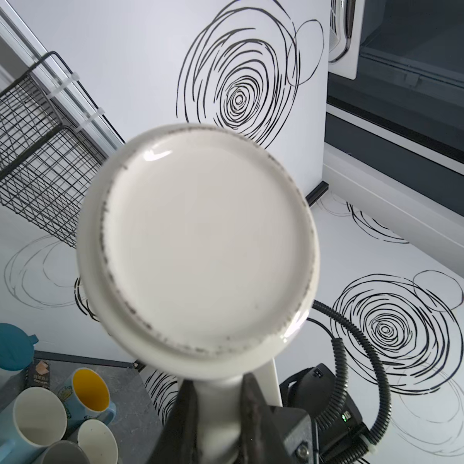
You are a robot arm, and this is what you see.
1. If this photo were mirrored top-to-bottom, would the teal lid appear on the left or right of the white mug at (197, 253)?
left
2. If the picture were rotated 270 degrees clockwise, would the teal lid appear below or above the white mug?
below
